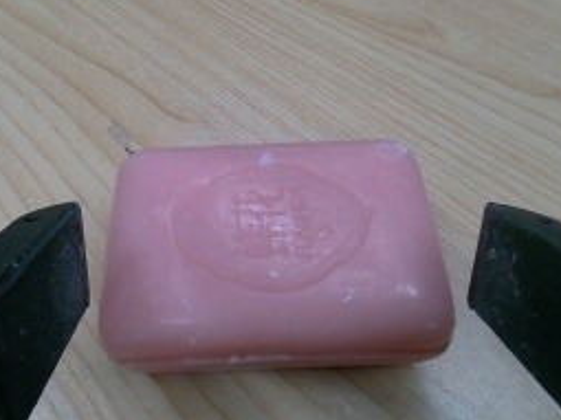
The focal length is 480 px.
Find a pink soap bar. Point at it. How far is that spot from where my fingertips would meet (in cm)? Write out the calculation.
Where the fingertips would meet: at (276, 238), depth ≈ 11.2 cm
Pink soap bar: at (276, 271), depth ≈ 10.2 cm
Ahead = object depth - fingertip depth = 10.2 - 11.2 = -1.0 cm
Right of the fingertips ≈ -0.1 cm
Down from the fingertips ≈ 0.6 cm
Total distance = √(ahead² + right² + down²) = √((-1.0)² + (-0.1)² + 0.6²) = 1.2 cm
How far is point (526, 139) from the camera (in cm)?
15.1
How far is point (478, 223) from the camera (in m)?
0.137
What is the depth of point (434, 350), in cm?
10.0
